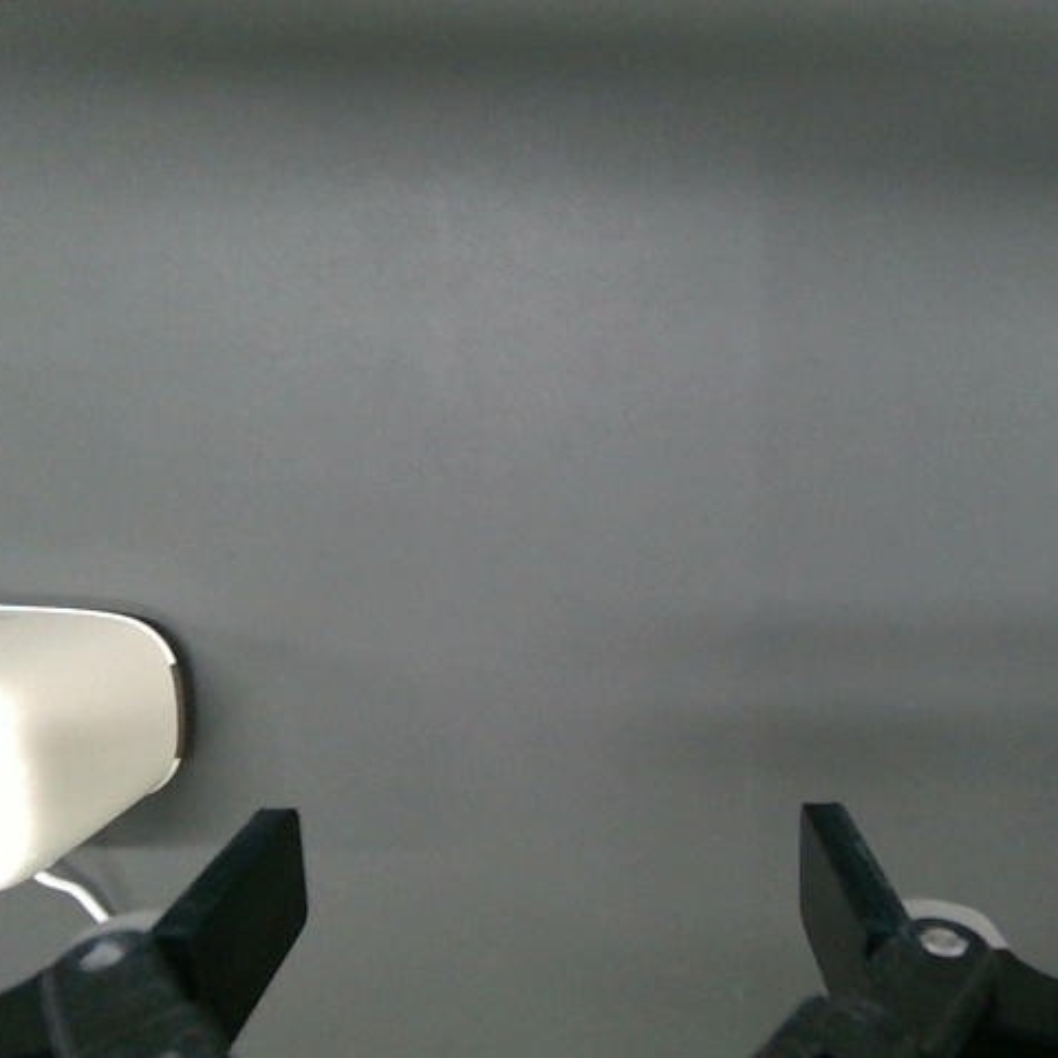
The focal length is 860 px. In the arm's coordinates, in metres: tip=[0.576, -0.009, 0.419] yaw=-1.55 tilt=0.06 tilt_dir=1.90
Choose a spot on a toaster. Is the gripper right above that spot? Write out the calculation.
Toaster: pixel (29, 739)
Spot straight below the gripper: (632, 562)
Gap right in the image: about -0.321 m
Gap up in the image: about -0.071 m
Image right, in the arm's axes = (cos(yaw), sin(yaw)) = (cos(-1.55), sin(-1.55)) = (0.021, -1.000)
Image up, in the arm's axes = (-sin(yaw), cos(yaw)) = (1.000, 0.021)
Move = gap right * image right + gap up * image up = -0.321 * (0.021, -1.000) + (-0.071) * (1.000, 0.021) = (-0.078, 0.320) m
Goal = tip + move = (0.576, -0.009) + (-0.078, 0.320) = (0.498, 0.311) m
Length of the move = sqrt((-0.078)^2 + 0.320^2) = 0.329 m
Lined up (within 0.02 m)? 0.329 >= 0.02, so no
